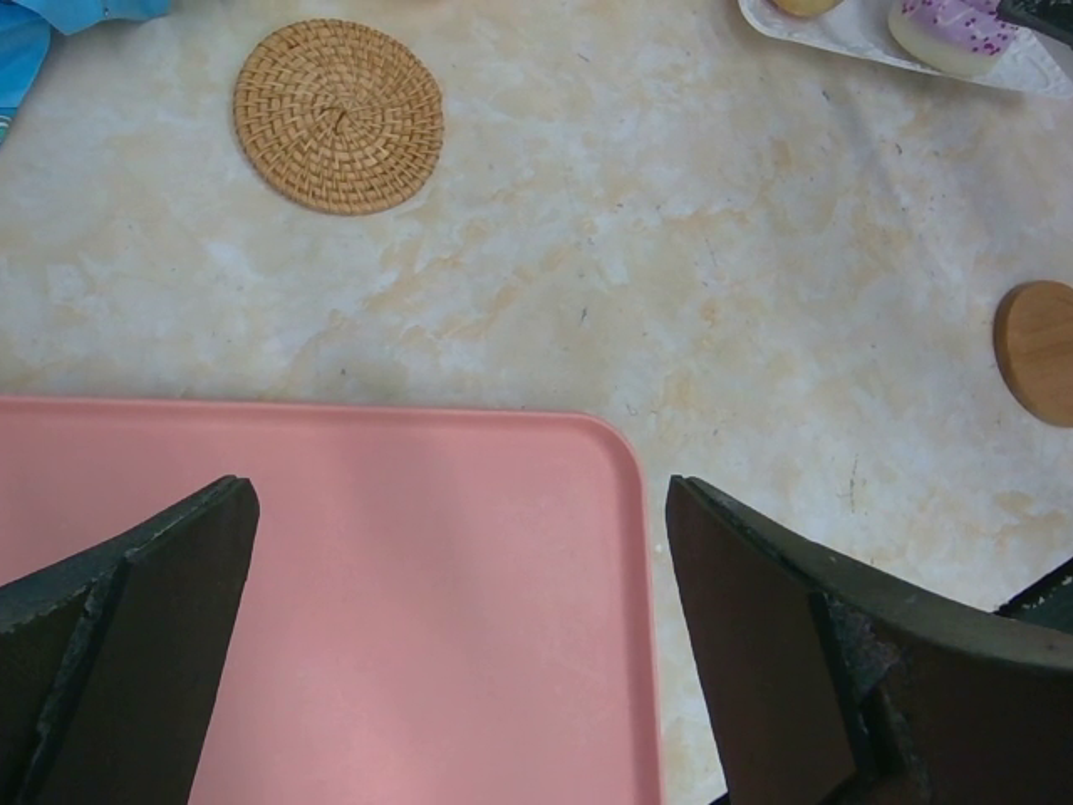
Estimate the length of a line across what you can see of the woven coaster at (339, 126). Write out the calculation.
True span ≈ 9.7 cm
Edges: (235, 91), (441, 142)
Apparent span = √((441 − 235)² + (142 − 91)²) = 212 px
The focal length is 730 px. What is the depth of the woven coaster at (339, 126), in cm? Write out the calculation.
Distance from the camera = focal length × true span / apparent span = 730 × 9.7 / 212 = 33.4 cm
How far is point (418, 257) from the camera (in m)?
0.339
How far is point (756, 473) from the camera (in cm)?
36.6
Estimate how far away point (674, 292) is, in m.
0.373
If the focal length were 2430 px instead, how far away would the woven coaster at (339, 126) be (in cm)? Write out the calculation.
Distance from the camera = focal length × true span / apparent span = 2430 × 9.7 / 212 = 111.2 cm
